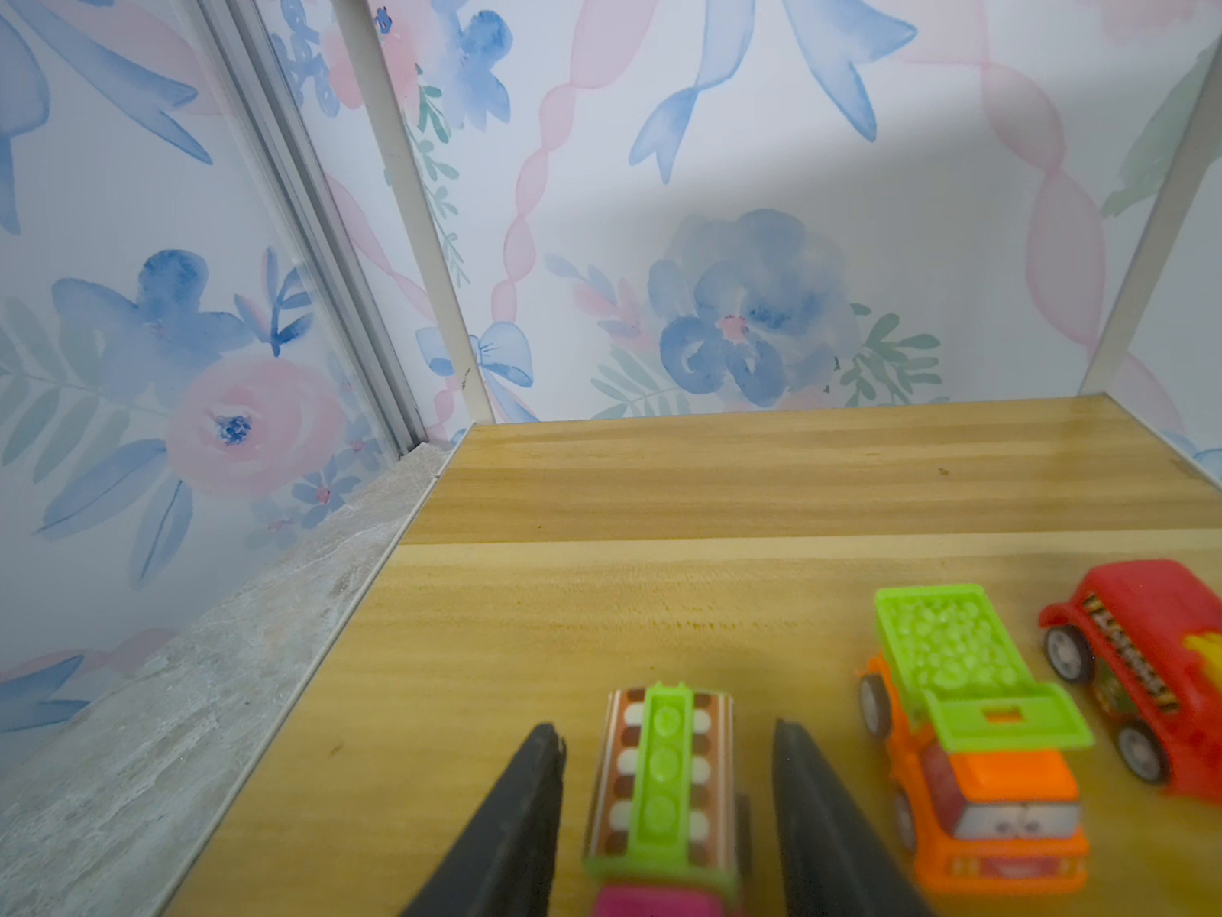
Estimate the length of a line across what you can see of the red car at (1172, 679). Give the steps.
Actual size ≈ 4.0 cm
Opposite edges: (1128, 766), (1216, 595)
Apparent size = sqrt((1216 - 1128)^2 + (766 - 595)^2) = 192 px
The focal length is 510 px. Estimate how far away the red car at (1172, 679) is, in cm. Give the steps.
Distance = focal length * actual size / apparent size = 510 * 4.0 / 192 = 10.6 cm
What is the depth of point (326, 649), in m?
0.158
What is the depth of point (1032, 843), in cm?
9.1
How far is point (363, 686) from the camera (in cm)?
14.7
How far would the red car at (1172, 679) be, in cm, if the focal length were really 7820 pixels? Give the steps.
Distance = focal length * actual size / apparent size = 7820 * 4.0 / 192 = 162.9 cm
